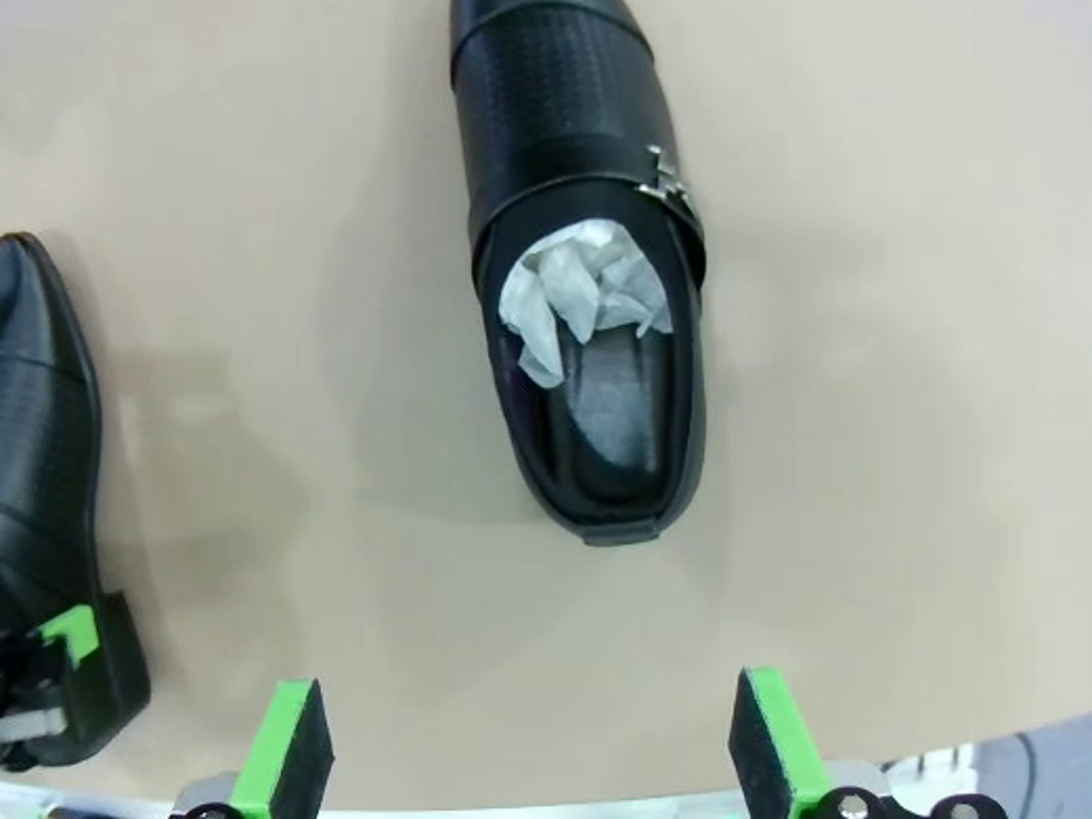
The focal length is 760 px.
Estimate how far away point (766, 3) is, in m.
0.29
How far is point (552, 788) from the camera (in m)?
0.38
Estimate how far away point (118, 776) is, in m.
0.42
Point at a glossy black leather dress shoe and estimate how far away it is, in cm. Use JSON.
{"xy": [558, 97], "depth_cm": 24.7}
